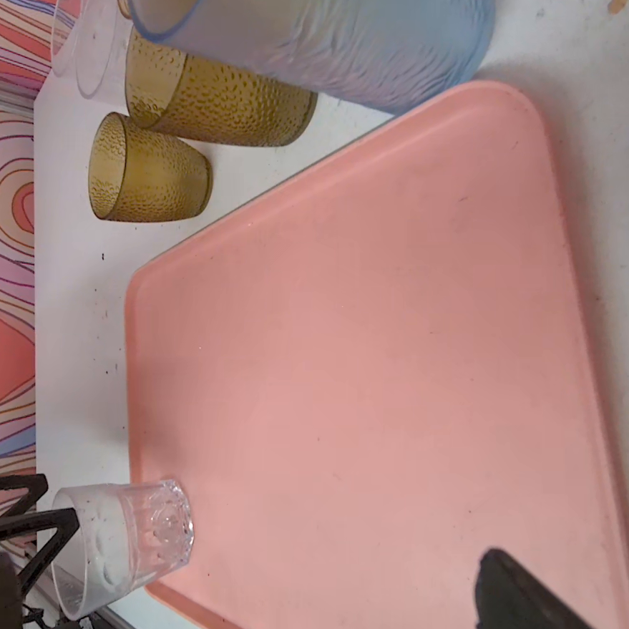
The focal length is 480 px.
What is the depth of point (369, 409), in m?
0.256
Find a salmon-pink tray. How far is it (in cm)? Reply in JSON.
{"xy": [364, 404], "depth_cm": 25.8}
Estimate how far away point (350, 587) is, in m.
0.261
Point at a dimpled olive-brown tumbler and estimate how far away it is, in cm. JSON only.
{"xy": [149, 174], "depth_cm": 34.4}
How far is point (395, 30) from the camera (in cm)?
17.9
